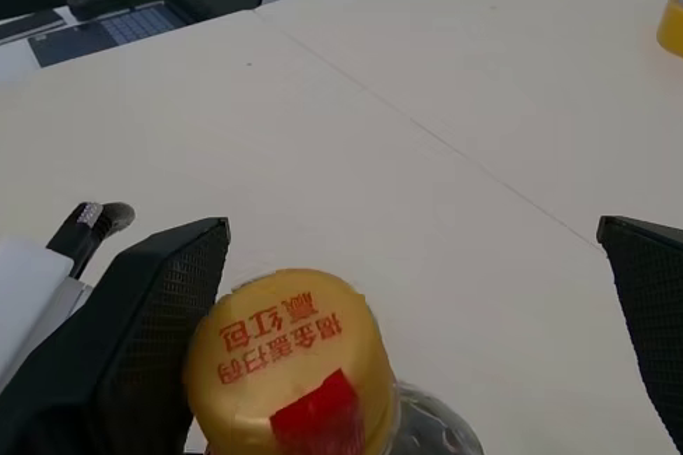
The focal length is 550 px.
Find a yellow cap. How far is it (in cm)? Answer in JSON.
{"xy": [289, 377], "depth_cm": 7.1}
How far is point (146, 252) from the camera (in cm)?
7.3
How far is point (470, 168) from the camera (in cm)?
38.8
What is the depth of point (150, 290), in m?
0.067
